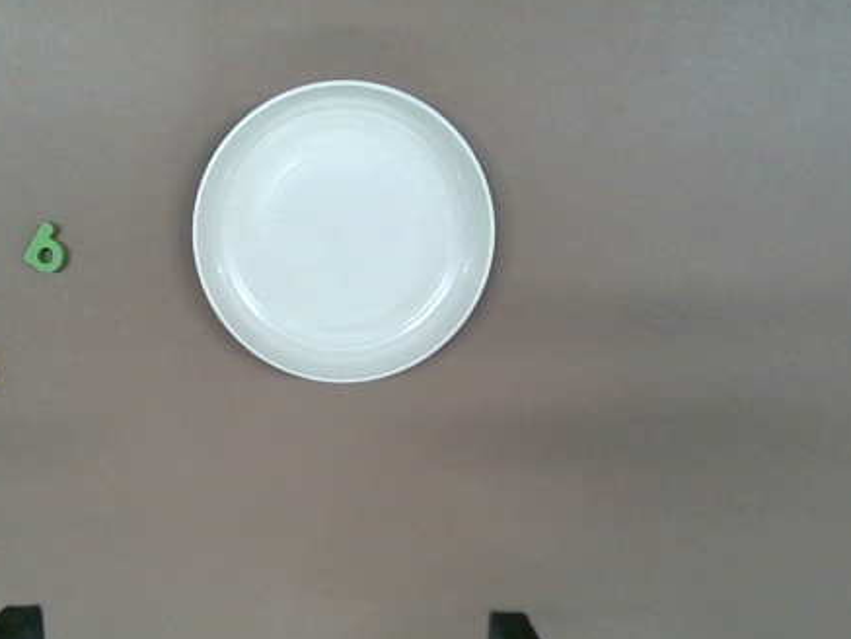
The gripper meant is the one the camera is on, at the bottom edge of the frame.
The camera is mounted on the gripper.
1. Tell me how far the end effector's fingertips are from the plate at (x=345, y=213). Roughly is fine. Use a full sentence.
Right now, the plate is 15 inches from the gripper tips.
